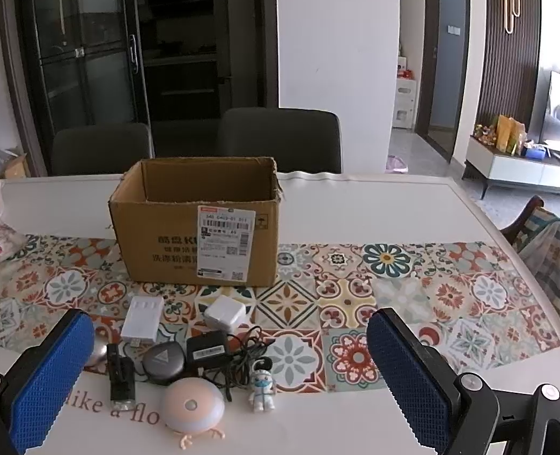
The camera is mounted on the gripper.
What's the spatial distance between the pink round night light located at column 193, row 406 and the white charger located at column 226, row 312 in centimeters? about 14.5 centimeters
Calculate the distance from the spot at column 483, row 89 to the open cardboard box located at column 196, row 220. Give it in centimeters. about 278.8 centimeters
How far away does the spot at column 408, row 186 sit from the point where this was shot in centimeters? about 80.6 centimeters
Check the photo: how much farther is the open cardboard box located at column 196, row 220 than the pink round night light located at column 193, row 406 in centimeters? about 11.4 centimeters
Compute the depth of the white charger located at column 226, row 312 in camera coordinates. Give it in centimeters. about 42.5 centimeters
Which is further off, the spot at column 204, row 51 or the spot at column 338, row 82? the spot at column 204, row 51
